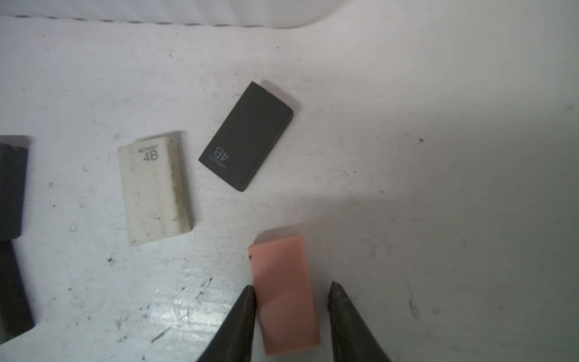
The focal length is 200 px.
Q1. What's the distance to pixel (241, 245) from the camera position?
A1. Approximately 0.102 m

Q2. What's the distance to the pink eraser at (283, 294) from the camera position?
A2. Approximately 0.089 m

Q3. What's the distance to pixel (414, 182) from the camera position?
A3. Approximately 0.101 m

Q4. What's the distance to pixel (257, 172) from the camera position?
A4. Approximately 0.104 m

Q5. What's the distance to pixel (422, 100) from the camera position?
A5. Approximately 0.104 m

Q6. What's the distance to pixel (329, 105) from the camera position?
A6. Approximately 0.105 m

